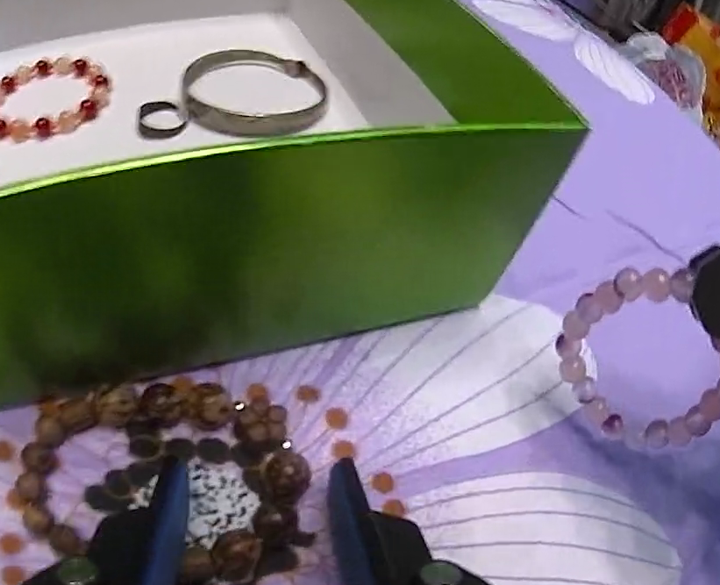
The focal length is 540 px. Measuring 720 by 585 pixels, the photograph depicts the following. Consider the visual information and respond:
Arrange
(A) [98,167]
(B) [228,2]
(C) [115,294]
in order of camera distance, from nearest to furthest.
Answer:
(A) [98,167] → (C) [115,294] → (B) [228,2]

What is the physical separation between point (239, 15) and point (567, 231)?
196 millimetres

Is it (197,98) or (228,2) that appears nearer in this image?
(197,98)

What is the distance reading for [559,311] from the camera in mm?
183

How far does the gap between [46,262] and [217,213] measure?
0.106ft

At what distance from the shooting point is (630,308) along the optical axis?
19.6 cm

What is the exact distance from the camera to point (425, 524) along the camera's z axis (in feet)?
0.422

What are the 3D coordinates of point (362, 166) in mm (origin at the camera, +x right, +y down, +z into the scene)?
(1, -23, 98)

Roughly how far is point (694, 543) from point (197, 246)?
177mm

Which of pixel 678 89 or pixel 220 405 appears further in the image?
pixel 678 89

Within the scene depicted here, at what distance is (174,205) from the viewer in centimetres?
8.7

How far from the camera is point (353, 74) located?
219 millimetres

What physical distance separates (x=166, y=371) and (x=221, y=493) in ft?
0.115

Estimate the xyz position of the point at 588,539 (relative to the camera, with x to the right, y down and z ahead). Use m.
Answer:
(0.070, 0.069, 0.135)

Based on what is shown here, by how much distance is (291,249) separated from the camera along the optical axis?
111 millimetres

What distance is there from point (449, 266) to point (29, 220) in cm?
10.4

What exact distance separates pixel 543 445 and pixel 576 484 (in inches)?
0.64

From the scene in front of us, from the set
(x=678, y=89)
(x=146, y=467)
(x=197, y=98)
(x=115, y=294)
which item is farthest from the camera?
(x=678, y=89)

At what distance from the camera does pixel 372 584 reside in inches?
3.14

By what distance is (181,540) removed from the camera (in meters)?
0.098

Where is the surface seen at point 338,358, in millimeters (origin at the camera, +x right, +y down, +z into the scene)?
(-6, 18, 151)

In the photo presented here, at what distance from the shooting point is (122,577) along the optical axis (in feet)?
0.229
